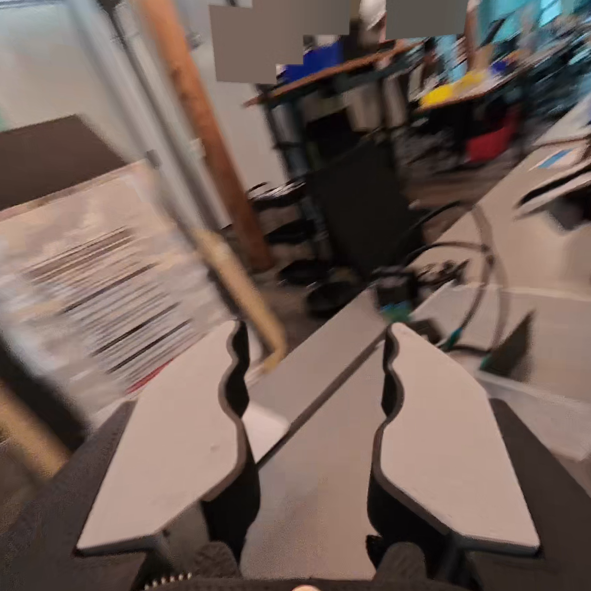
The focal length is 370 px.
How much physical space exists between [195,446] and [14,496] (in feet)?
7.96

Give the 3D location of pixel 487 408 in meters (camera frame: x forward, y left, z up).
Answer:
(0.084, -0.047, -0.028)

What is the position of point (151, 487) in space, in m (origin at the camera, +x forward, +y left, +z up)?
(0.066, 0.027, -0.037)

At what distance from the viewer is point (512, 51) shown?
4.50m

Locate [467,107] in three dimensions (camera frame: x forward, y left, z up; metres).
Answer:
(4.295, -1.889, 1.959)

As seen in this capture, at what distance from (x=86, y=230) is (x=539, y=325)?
656 mm

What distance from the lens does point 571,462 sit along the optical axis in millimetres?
400

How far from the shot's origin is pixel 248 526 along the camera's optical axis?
0.233ft

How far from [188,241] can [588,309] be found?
0.57 metres

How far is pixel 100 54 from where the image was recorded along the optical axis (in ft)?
12.39

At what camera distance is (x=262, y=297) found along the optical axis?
3007 millimetres

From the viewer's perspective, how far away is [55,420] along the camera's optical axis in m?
0.41

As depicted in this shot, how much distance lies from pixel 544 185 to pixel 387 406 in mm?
547

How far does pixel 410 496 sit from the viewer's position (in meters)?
0.06

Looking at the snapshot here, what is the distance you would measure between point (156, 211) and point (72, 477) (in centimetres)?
48.9

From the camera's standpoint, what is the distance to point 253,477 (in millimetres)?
75

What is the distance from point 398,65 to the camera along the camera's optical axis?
2917mm
